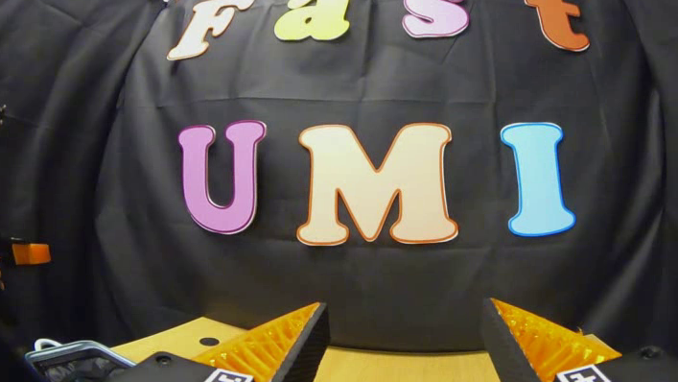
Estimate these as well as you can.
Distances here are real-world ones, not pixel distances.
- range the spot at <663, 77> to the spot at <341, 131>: 40.2 in.
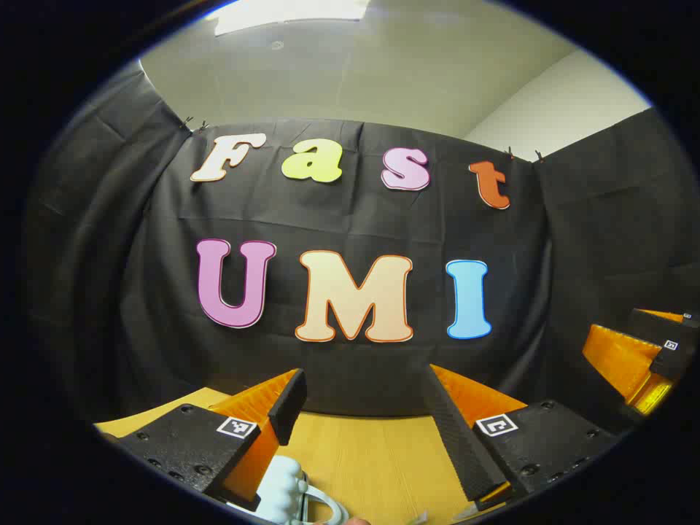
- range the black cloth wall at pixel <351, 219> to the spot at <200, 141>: 34.5 in.
